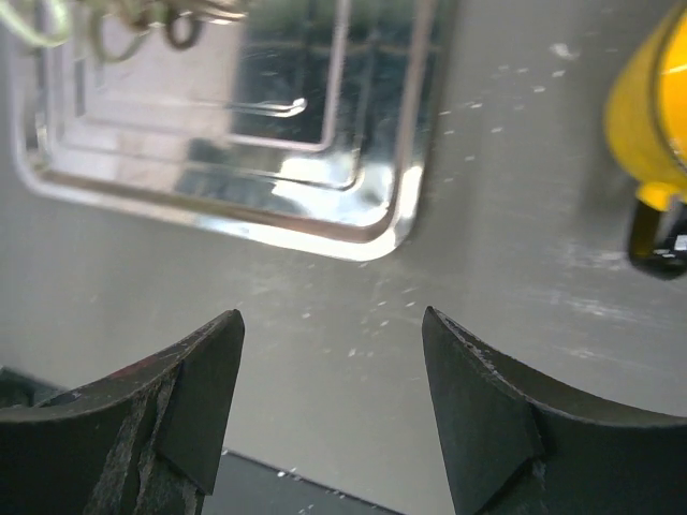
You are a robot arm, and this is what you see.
Query: In photo terms, if a rope tied to the yellow mug is pulled leftwards, does the yellow mug move toward the centre or away from the centre?
Result: Toward the centre
Query: Which side of centre would the handle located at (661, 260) appear on in a copy of this photo wrongly mirrored left-to-right once, left or right?
Result: Left
Query: Relative to the yellow mug, is the camera's pointing error a rightward one?
Result: No
